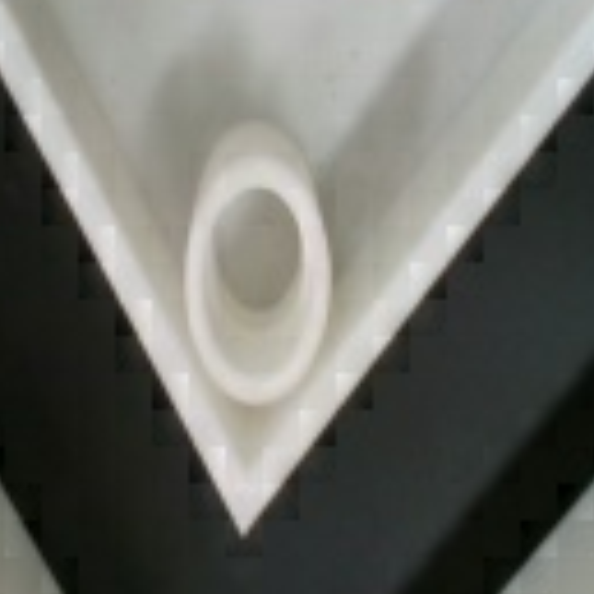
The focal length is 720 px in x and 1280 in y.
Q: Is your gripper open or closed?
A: I can't tell, because no gripper fingers are clearly visible in this view.
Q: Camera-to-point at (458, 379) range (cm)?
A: The camera sees the point at (458, 379) at a depth of 19.6 centimeters.
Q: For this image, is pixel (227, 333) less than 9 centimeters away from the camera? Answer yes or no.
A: no
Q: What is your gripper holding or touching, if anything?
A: Nothing that can be seen
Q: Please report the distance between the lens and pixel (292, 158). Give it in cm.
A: In this image, the depth of pixel (292, 158) is roughly 16.9 centimeters.
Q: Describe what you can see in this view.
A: A pale, off-white ring or short tube sits inside the pointed corner of a white tray-like shape with raised edges. Dark surfaces lie outside the edges on both sides, and small pale areas show at the bottom corners. The picture is blurry and looks stretched.
